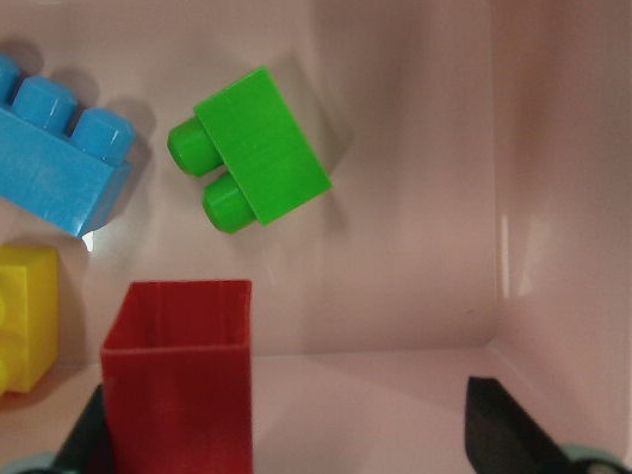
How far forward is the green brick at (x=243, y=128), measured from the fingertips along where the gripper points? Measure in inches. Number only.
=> 4
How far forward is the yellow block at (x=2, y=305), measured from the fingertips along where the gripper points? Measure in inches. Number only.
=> 3
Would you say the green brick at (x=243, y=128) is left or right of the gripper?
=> left
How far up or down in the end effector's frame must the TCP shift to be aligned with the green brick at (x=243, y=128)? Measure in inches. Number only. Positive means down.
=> -3
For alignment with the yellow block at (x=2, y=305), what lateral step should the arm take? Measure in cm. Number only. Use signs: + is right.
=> -12
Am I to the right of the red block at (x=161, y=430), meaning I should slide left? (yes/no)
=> yes
